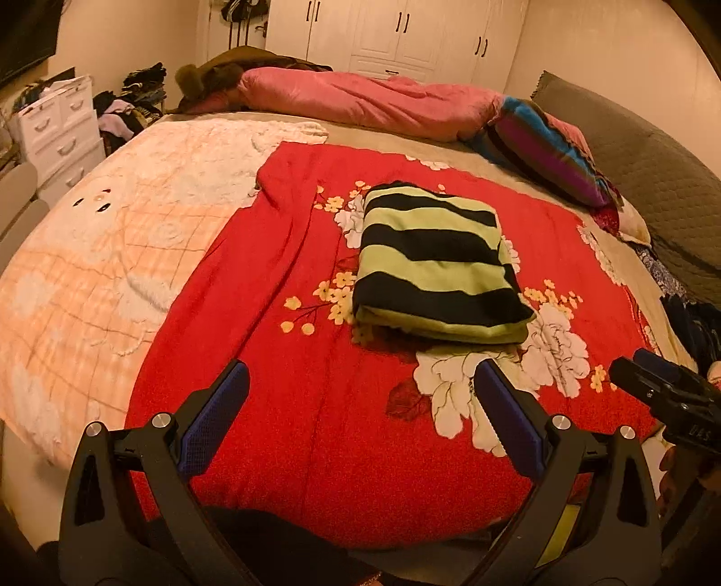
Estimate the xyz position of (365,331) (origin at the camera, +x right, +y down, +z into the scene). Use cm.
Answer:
(0.5, 4.4, 27.8)

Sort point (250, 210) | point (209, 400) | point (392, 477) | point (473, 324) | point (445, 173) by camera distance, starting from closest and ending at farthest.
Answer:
point (209, 400)
point (392, 477)
point (473, 324)
point (250, 210)
point (445, 173)

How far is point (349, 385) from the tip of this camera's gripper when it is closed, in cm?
11.7

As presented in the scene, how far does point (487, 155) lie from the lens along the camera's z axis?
2.688 feet

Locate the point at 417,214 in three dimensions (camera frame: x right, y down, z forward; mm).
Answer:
(72, -91, 333)

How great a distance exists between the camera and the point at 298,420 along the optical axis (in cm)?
20.4

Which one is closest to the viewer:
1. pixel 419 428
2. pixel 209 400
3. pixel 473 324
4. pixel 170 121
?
pixel 209 400

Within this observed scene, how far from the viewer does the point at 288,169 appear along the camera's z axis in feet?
1.445

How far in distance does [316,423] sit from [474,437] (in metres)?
0.144

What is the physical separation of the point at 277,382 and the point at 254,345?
43 millimetres

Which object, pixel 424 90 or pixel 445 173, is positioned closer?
pixel 445 173

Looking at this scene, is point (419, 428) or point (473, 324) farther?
point (473, 324)

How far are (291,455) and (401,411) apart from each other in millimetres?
102

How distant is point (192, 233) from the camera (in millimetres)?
339

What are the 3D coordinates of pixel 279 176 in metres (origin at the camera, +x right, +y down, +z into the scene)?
(-0.134, -0.183, 0.420)

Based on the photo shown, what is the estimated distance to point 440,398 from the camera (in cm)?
24.0

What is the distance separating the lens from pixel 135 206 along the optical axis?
0.360 m

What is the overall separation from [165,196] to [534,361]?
2.046ft

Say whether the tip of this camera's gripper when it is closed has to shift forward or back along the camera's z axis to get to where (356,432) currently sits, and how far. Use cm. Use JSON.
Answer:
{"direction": "forward", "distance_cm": 7.7}

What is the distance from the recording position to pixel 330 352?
25.3 centimetres

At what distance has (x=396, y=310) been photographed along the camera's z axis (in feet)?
0.814

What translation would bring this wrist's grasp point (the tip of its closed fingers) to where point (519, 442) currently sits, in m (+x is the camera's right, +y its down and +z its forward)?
(0.051, 0.015, -0.063)

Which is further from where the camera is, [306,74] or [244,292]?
[306,74]

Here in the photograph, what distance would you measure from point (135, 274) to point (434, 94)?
95.8 centimetres

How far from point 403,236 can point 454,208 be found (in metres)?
0.100

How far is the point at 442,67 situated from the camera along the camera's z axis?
75.34 inches

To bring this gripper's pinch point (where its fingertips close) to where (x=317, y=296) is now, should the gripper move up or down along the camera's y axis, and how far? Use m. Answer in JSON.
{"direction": "up", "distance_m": 0.025}
